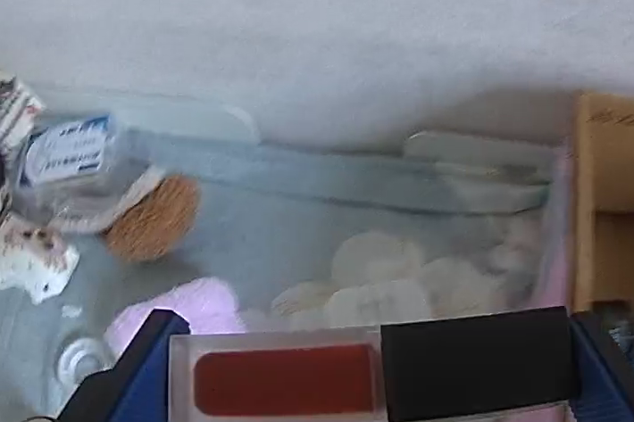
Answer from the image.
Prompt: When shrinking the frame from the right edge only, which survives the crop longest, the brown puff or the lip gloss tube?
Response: The brown puff.

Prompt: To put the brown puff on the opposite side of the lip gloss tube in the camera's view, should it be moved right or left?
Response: Right.

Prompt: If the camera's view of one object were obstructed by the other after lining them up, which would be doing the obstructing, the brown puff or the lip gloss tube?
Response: The lip gloss tube.

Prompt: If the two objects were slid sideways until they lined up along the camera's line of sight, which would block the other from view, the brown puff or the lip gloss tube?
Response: The lip gloss tube.

